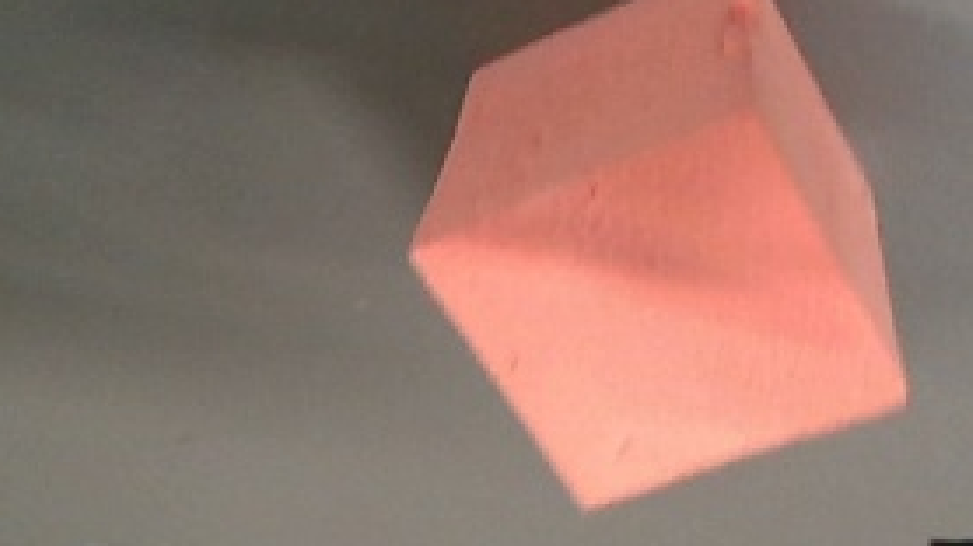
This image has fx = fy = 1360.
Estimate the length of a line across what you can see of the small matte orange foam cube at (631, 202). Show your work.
Real size ≈ 8.2 cm
Endpoints: (556, 32), (744, 458)
Size in the image = √((744 − 556)² + (458 − 32)²) = 466 px
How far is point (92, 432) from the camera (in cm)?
31.7
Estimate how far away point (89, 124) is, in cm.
27.6
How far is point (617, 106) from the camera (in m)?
0.216
